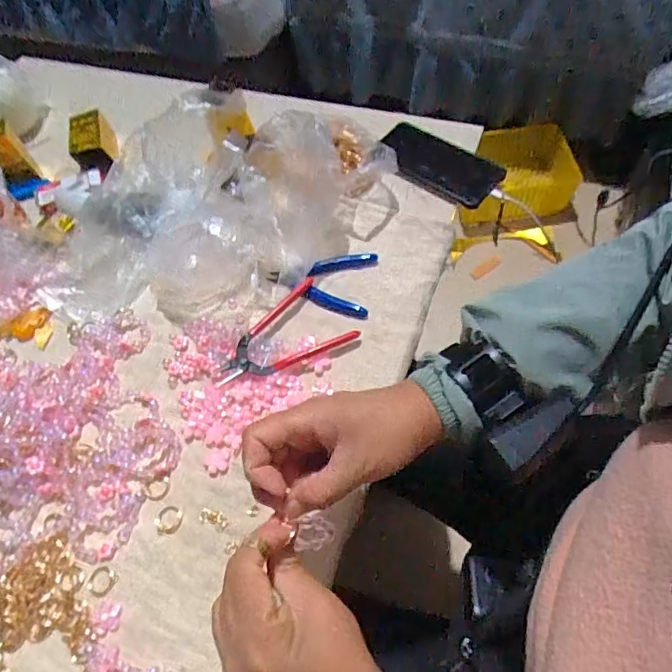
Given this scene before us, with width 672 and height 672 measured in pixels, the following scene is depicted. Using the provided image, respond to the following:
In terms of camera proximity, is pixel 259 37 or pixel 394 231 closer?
pixel 394 231

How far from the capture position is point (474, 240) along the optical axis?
121.5 cm

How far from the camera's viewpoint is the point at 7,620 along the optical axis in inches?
16.51

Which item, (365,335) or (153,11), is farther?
(153,11)

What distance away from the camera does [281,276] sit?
0.560 meters

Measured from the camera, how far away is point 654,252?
34.5 cm

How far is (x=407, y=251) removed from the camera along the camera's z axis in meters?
0.576

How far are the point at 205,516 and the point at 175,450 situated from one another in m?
0.070

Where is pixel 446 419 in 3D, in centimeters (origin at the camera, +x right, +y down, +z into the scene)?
(7.4, 5.6, 34.0)

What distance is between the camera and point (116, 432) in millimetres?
488

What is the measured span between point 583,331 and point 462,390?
0.090 m

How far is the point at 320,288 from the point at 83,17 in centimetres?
105.8

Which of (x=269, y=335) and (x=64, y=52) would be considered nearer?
(x=269, y=335)

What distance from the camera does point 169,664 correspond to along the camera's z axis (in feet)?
1.295

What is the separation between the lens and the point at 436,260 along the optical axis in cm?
56.7

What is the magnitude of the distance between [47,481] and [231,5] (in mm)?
980

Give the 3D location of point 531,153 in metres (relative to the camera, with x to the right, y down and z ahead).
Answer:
(0.493, -0.458, 1.269)

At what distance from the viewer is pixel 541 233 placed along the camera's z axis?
1.195m

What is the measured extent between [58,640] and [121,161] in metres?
0.485

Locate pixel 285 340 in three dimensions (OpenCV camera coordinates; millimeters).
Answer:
(-53, 5, 522)

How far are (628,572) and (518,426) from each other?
0.109 m

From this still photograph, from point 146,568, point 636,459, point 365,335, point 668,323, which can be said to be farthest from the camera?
point 365,335

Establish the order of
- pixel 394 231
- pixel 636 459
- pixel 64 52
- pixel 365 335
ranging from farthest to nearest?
pixel 64 52, pixel 394 231, pixel 365 335, pixel 636 459
